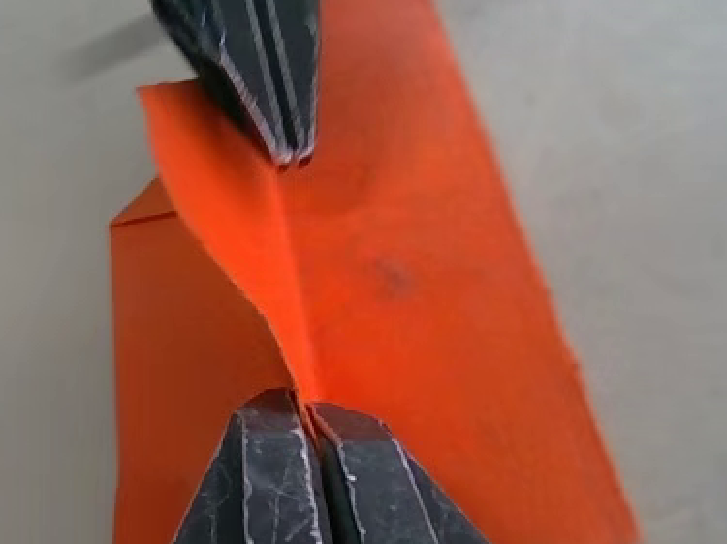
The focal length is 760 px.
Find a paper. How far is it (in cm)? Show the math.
Pixel: (365, 279)
Opposite edges: (117, 375), (518, 228)
Span in the image = √((518 − 117)² + (375 − 228)²) = 427 px
Real span ≈ 7.5 cm
Distance = focal length × real span ÷ span in the image = 760 × 7.5 ÷ 427 = 13.3 cm
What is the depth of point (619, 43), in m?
0.146
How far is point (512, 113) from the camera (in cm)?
14.3
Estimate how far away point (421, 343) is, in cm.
11.6
